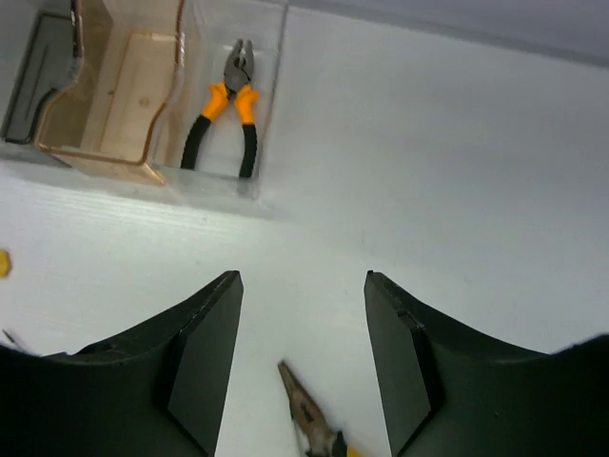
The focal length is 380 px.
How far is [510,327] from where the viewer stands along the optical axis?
323 mm

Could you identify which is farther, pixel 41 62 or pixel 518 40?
pixel 518 40

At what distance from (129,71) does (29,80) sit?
0.293 ft

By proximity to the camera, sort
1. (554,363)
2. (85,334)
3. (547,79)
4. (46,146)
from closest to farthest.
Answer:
(554,363)
(46,146)
(85,334)
(547,79)

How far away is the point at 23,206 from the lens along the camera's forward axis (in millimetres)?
318

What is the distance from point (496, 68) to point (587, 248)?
0.195 meters

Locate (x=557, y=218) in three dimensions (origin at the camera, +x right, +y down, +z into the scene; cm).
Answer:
(23.8, -0.8, 34.5)

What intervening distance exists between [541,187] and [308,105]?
9.19 inches

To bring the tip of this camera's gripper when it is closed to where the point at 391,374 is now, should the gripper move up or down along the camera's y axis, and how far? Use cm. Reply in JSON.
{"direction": "down", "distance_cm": 2.0}

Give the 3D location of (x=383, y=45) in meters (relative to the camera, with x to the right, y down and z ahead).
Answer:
(0.082, -0.181, 0.370)

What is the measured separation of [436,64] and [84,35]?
0.318 meters

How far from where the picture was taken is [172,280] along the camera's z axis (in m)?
0.314

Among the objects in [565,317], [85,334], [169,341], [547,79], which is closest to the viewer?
[169,341]

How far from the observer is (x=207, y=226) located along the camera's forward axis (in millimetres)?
325

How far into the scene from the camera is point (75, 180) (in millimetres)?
325

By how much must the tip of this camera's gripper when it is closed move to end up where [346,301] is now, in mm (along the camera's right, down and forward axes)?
(39, 42, 170)

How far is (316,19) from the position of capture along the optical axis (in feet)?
1.217

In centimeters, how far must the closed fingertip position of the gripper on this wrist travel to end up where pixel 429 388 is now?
8.2

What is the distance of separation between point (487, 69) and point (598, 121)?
12.1cm

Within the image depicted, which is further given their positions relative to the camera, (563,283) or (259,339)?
(563,283)

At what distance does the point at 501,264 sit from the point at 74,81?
15.43 inches

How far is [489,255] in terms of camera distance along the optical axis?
1.097ft

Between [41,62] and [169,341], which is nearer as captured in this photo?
[169,341]

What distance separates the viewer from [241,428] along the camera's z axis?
29.5cm

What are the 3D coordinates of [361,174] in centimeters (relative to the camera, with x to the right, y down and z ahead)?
(5.5, -4.8, 34.2)

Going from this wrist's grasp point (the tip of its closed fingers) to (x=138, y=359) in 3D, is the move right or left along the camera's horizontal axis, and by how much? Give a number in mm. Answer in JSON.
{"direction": "left", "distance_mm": 28}

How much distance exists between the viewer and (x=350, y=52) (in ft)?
1.202
